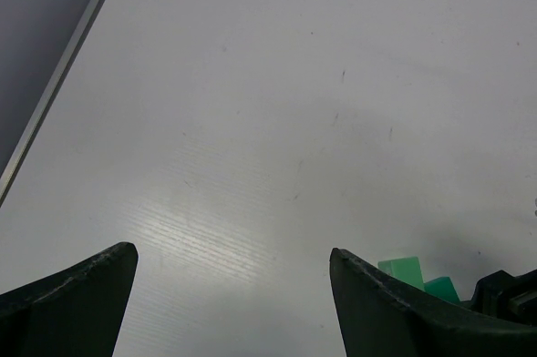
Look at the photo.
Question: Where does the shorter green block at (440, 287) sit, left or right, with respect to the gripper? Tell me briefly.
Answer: For the shorter green block at (440, 287), it's right.

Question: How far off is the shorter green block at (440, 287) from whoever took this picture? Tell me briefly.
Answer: 35.7 centimetres from the camera.

